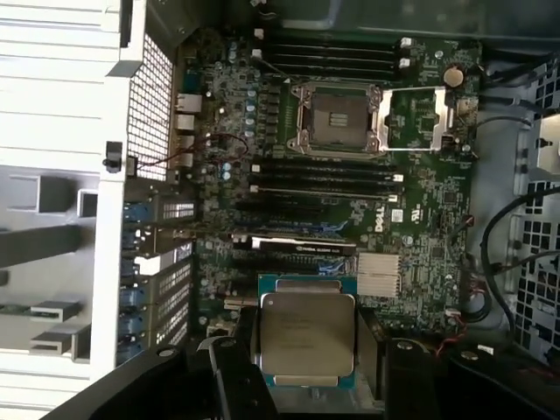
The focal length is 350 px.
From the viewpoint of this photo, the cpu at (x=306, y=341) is 0.16 meters away.
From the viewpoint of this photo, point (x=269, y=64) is 0.35 meters away.
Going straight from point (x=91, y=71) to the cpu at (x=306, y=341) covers 0.39 meters.
